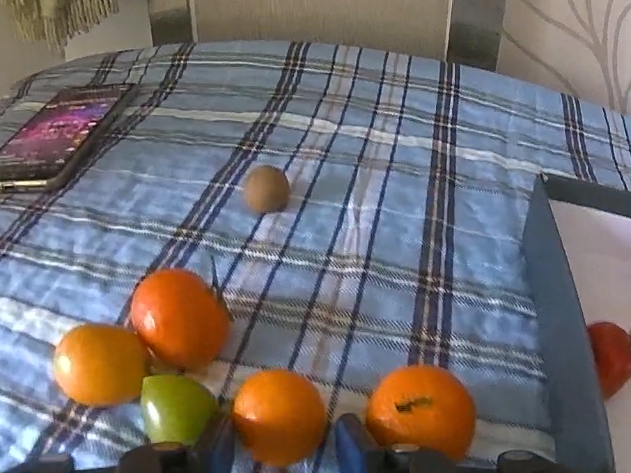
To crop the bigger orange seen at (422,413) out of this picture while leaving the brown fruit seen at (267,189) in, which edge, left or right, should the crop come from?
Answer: right
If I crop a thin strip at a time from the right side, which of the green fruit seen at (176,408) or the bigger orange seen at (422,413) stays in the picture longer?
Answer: the green fruit
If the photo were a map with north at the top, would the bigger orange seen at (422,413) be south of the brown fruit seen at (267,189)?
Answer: yes
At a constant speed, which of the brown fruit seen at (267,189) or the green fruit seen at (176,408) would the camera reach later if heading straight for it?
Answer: the brown fruit
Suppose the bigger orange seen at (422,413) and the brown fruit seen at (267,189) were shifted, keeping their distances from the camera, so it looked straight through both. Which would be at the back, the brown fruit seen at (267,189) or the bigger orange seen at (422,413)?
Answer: the brown fruit
